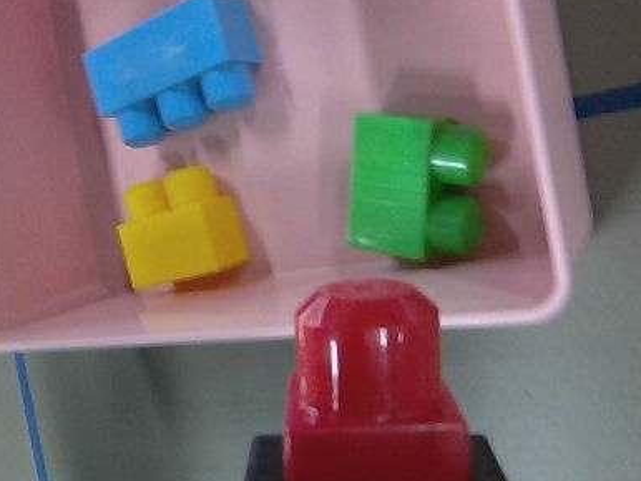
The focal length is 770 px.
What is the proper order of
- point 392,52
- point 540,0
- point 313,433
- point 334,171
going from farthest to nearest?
point 334,171 → point 392,52 → point 540,0 → point 313,433

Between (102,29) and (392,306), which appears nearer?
(392,306)

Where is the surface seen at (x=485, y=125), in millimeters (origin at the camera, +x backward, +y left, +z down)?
(-352, -76, -53)

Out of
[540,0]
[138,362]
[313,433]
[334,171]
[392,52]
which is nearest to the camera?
[313,433]

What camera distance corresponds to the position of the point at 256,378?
0.440m

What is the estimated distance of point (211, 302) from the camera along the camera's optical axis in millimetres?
381

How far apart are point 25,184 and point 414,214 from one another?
21.1 centimetres

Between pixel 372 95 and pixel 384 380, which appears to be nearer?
pixel 384 380

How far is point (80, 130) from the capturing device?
441 mm

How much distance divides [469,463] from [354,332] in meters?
0.029

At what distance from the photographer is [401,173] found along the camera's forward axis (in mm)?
336

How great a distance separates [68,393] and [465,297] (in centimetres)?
33.2

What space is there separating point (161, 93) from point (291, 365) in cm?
16.1

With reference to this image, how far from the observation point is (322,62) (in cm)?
39.1

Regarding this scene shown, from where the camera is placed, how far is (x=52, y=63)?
1.419ft

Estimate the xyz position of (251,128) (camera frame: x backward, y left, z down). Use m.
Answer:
(-0.418, 0.038, -0.061)

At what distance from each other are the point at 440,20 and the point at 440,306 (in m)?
0.147

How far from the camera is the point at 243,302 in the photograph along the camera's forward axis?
0.367m

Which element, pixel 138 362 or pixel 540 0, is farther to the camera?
pixel 138 362

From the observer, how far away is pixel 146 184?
423mm

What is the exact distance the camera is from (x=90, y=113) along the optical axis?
44.9 centimetres

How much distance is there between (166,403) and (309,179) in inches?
6.91

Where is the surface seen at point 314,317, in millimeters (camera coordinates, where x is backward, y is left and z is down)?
(-142, 1, 14)
